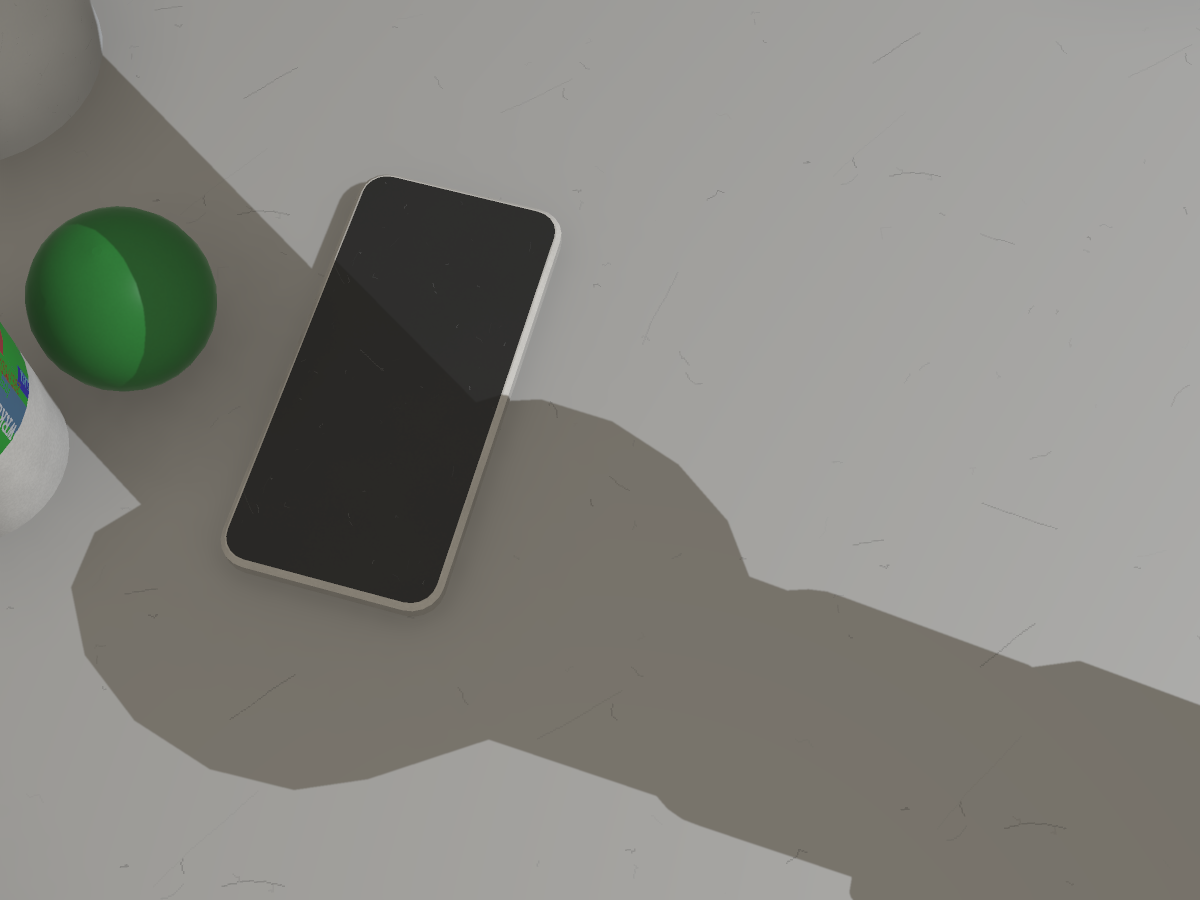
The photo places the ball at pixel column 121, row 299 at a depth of 466 millimetres.
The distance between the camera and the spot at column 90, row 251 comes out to 467 millimetres.
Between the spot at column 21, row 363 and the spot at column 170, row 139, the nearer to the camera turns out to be the spot at column 21, row 363.
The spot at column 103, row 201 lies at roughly 541 millimetres from the camera.
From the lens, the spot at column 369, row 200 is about 532 millimetres away.
